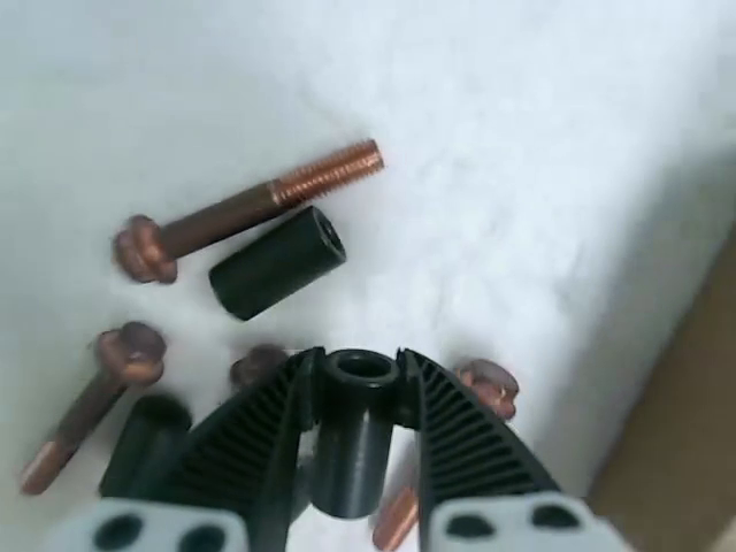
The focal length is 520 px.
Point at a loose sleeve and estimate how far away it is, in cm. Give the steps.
Location: (277, 262)
Endpoints: (219, 299), (334, 229)
Apparent size = sqrt((334 - 219)^2 + (299 - 229)^2) = 135 px
True size: about 3.6 cm
Distance = focal length * true size / apparent size = 520 * 3.6 / 135 = 13.9 cm
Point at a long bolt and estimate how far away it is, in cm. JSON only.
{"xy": [243, 207], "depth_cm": 13.6}
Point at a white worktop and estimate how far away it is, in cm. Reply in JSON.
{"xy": [518, 138], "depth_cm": 13.8}
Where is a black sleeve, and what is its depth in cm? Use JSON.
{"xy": [346, 466], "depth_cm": 12.2}
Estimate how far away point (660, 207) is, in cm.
14.2
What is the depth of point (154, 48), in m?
0.136
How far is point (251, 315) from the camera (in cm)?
14.3
